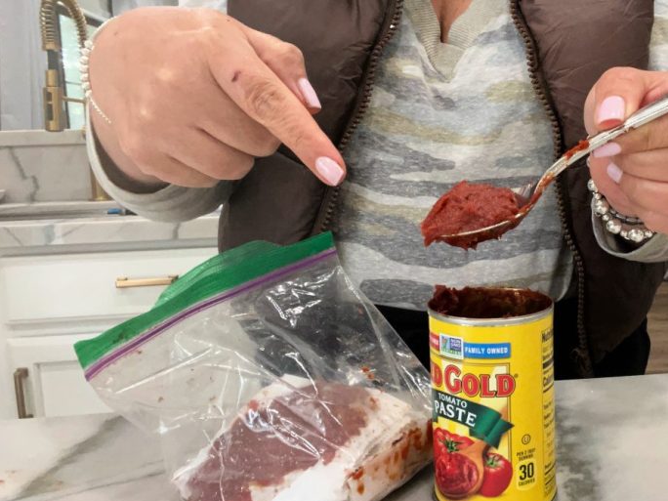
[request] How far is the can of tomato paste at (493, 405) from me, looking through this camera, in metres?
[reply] The camera is 0.406 m from the can of tomato paste at (493, 405).
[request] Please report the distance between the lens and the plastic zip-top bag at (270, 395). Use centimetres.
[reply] Roughly 44.6 cm.
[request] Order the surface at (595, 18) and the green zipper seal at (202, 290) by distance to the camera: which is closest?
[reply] That would be the green zipper seal at (202, 290).
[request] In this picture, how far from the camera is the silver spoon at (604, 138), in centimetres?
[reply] 46.0 cm from the camera.
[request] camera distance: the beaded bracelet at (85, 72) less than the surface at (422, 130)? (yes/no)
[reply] Yes.
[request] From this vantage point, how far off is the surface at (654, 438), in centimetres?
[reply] I'd estimate 48.6 cm.
